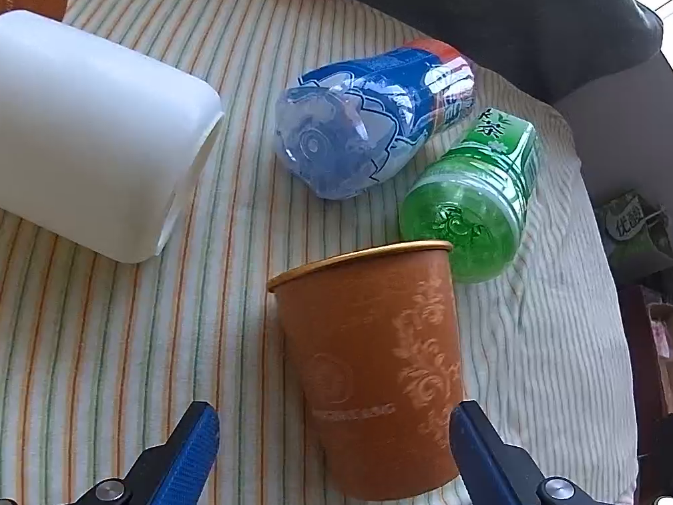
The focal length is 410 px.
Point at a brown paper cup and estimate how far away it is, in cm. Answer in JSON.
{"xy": [370, 322], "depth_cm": 12.8}
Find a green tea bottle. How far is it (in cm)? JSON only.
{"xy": [470, 198], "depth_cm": 18.0}
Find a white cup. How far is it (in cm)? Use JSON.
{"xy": [69, 129], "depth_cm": 9.3}
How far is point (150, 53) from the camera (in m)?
0.182
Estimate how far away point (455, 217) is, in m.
0.190
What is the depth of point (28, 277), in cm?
12.7
